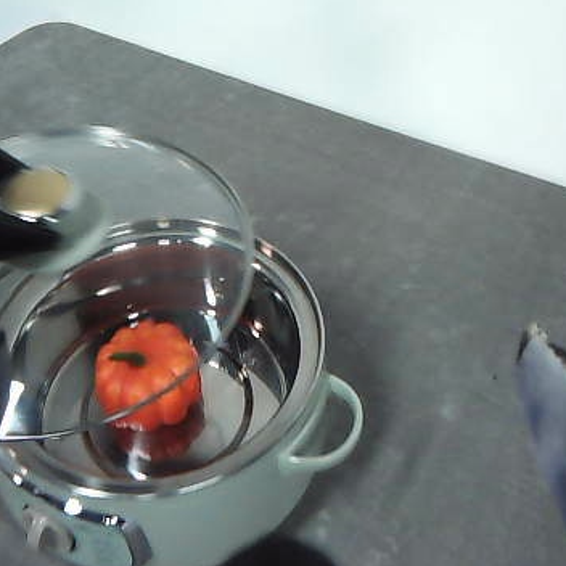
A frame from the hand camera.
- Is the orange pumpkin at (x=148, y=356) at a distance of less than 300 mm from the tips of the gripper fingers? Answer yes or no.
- no
